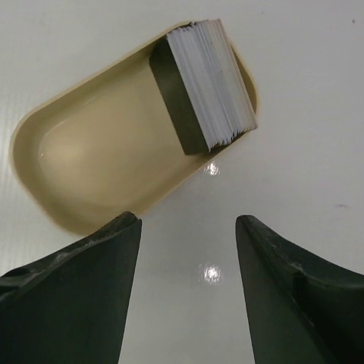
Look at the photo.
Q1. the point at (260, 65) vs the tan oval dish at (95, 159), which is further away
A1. The point at (260, 65).

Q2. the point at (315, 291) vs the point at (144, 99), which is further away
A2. The point at (144, 99).

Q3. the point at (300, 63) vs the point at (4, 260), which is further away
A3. The point at (300, 63).

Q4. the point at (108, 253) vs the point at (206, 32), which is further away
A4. The point at (206, 32).

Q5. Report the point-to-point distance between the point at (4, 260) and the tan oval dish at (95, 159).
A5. roughly 4.1 in

